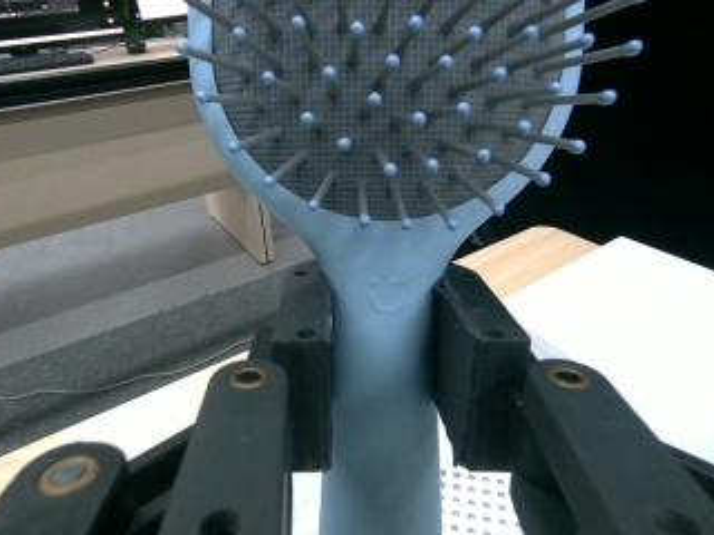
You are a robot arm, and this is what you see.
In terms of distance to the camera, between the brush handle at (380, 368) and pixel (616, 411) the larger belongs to the brush handle at (380, 368).
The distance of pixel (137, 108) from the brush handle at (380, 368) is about 1.496 m.
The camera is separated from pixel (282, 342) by 0.076 m.
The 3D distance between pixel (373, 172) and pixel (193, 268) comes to 1.863 m.
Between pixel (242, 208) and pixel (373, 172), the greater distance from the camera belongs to pixel (242, 208).
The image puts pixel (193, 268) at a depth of 1.835 m.
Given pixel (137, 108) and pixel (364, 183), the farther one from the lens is pixel (137, 108).
